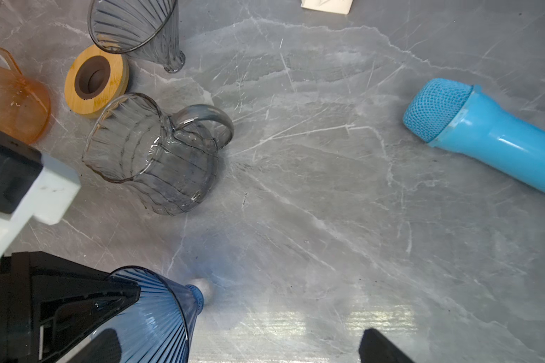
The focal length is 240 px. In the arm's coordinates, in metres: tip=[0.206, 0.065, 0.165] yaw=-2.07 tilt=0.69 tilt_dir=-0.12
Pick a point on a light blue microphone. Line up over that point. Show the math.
Light blue microphone: at (460, 121)
Spot straight below the gripper: (286, 284)
Gap right in the image ≈ 0.141 m
Gap up in the image ≈ 0.121 m
Image right, in the arm's axes = (cos(yaw), sin(yaw)) = (cos(-2.07), sin(-2.07)) = (-0.479, -0.878)
Image up, in the arm's axes = (-sin(yaw), cos(yaw)) = (0.878, -0.479)
Move = gap right × image right + gap up × image up = 0.141 × (-0.479, -0.878) + 0.121 × (0.878, -0.479) = (0.039, -0.182) m
Target = tip + move = (0.206, 0.065) + (0.039, -0.182) = (0.245, -0.117) m
Distance to move = √(0.039² + (-0.182)²) = 0.186 m
Lined up before moving (within 0.02 m)? 0.186 ≥ 0.02, so no
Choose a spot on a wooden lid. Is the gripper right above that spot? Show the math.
Wooden lid: at (97, 80)
Spot straight below the gripper: (286, 284)
Gap right in the image ≈ -0.255 m
Gap up in the image ≈ 0.257 m
Image right, in the arm's axes = (cos(yaw), sin(yaw)) = (cos(-2.07), sin(-2.07)) = (-0.479, -0.878)
Image up, in the arm's axes = (-sin(yaw), cos(yaw)) = (0.878, -0.479)
Move = gap right × image right + gap up × image up = -0.255 × (-0.479, -0.878) + 0.257 × (0.878, -0.479) = (0.348, 0.101) m
Target = tip + move = (0.206, 0.065) + (0.348, 0.101) = (0.554, 0.166) m
Distance to move = √(0.348² + 0.101²) = 0.362 m
Lined up (within 0.02 m)? 0.362 ≥ 0.02, so no
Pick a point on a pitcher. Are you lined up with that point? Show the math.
Pitcher: at (134, 133)
Spot straight below the gripper: (286, 284)
Gap right in the image ≈ -0.143 m
Gap up in the image ≈ 0.146 m
Image right, in the arm's axes = (cos(yaw), sin(yaw)) = (cos(-2.07), sin(-2.07)) = (-0.479, -0.878)
Image up, in the arm's axes = (-sin(yaw), cos(yaw)) = (0.878, -0.479)
Move = gap right × image right + gap up × image up = -0.143 × (-0.479, -0.878) + 0.146 × (0.878, -0.479) = (0.197, 0.056) m
Target = tip + move = (0.206, 0.065) + (0.197, 0.056) = (0.403, 0.121) m
Distance to move = √(0.197² + 0.056²) = 0.205 m
Lined up (within 0.02 m)? 0.205 ≥ 0.02, so no
